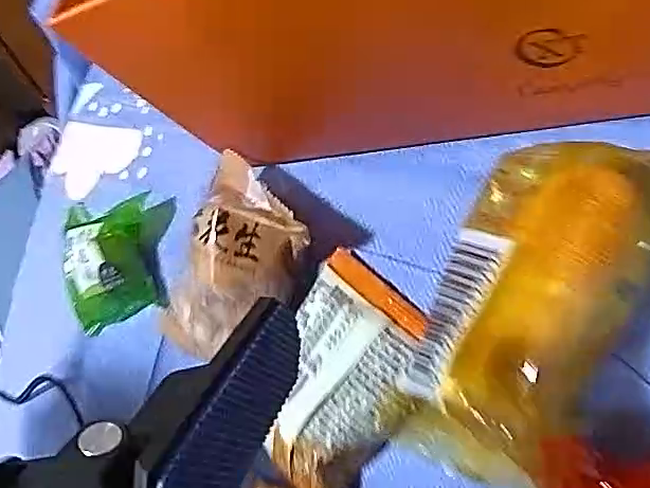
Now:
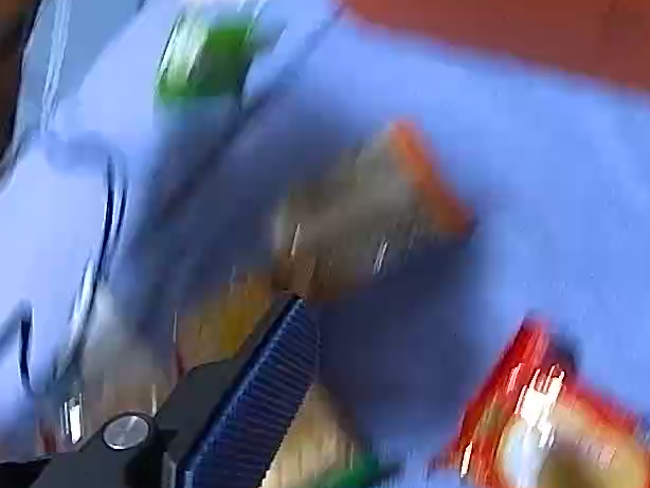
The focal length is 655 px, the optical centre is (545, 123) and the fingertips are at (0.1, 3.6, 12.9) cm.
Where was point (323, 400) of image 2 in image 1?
out of view
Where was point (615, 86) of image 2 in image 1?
[557, 129]
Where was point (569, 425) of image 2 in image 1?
out of view
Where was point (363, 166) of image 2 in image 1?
[315, 322]
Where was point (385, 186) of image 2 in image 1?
[349, 334]
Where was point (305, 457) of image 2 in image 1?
out of view
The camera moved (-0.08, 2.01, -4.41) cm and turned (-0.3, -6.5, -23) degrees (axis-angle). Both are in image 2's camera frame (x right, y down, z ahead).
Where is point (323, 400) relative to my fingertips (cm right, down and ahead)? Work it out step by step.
Match in image 1: out of view, so can't triangulate
Depth ≈ 20.6 cm
Right of the camera ≈ -7.8 cm
Down from the camera ≈ 9.8 cm
From the fingertips = (right, down, depth) − fingertips = (-7.8, 9.8, 20.6) − (0.1, 3.6, 12.9) = (-7.9, 6.2, 7.7) cm
Between the fingers? no
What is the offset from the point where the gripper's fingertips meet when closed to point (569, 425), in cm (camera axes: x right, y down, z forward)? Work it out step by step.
Match in image 1: out of view, so can't triangulate
Depth ≈ 18.1 cm
Right of the camera ≈ 0.7 cm
Down from the camera ≈ 9.0 cm
From the fingertips = (right, down, depth) − fingertips = (0.7, 9.0, 18.1) − (0.1, 3.6, 12.9) = (0.6, 5.4, 5.2) cm
Between the fingers? no
